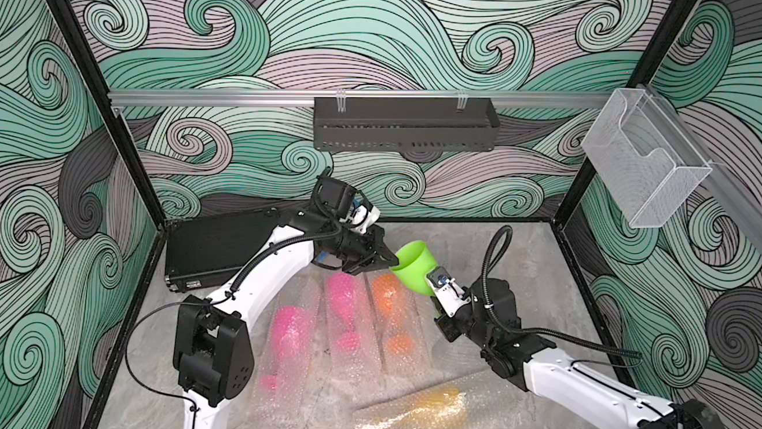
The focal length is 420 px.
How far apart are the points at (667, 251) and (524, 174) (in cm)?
40.3
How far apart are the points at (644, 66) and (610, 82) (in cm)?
6.9
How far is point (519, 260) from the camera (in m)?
1.143
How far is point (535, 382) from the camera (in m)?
0.598
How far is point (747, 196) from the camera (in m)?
0.697
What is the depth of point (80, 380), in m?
0.906
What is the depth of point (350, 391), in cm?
90.9
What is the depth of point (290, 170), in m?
1.160
